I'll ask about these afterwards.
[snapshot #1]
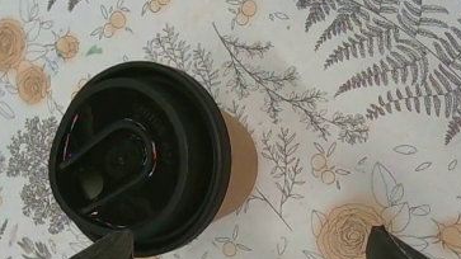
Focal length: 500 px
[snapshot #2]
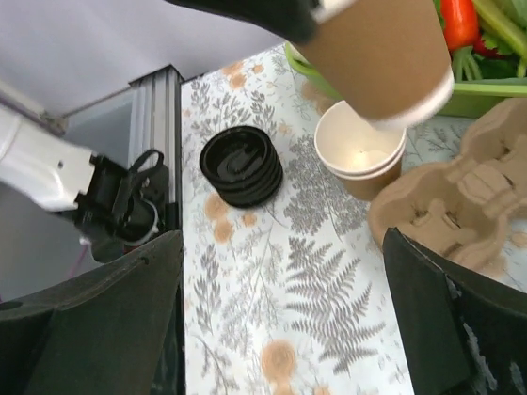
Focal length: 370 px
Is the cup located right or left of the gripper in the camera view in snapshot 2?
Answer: right
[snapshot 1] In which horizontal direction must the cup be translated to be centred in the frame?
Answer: right
